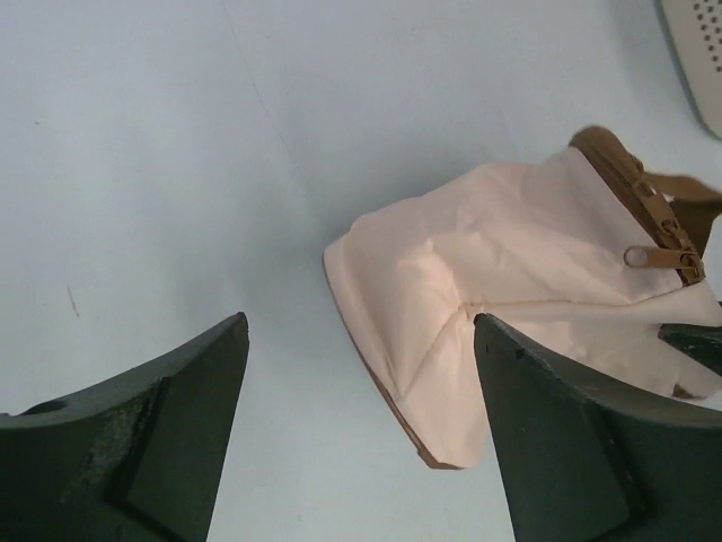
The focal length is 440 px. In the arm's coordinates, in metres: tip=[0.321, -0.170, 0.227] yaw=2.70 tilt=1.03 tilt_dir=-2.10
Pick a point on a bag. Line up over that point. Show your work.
Bag: pixel (570, 247)
Where the gripper would land: (328, 335)
Error right in the image: about 0.099 m
Error up in the image: about 0.035 m
Image right, in the arm's axes = (cos(yaw), sin(yaw)) = (cos(2.70), sin(2.70)) = (-0.904, 0.427)
Image up, in the arm's axes = (-sin(yaw), cos(yaw)) = (-0.427, -0.904)
Move = error right * image right + error up * image up = 0.099 * (-0.904, 0.427) + 0.035 * (-0.427, -0.904) = (-0.104, 0.011) m
New position = tip + move = (0.321, -0.170) + (-0.104, 0.011) = (0.217, -0.159) m
Length of the move = sqrt((-0.104)^2 + 0.011^2) = 0.105 m
Lined up before moving (within 0.02 m)? 0.105 >= 0.02, so no
